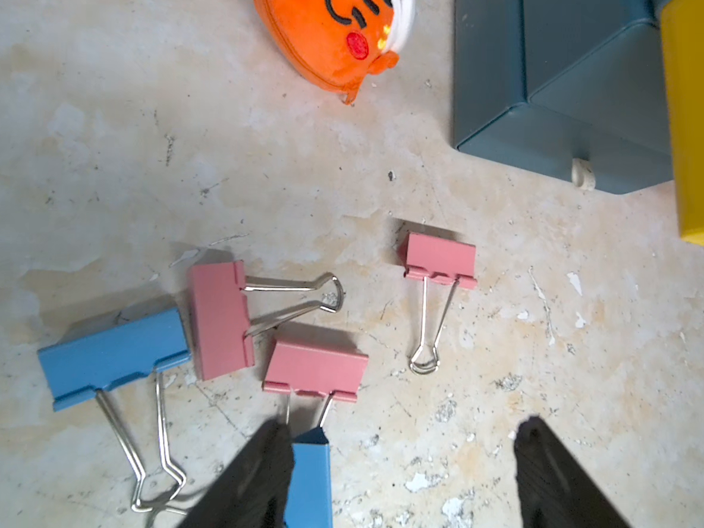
To centre the pink binder clip at column 224, row 331 in a zoomed-in view, which direction should the image itself be dragged, right or left?
Answer: right
Which vertical edge of the frame is the closest one to the pink binder clip at column 224, row 331, right or left?
Answer: left
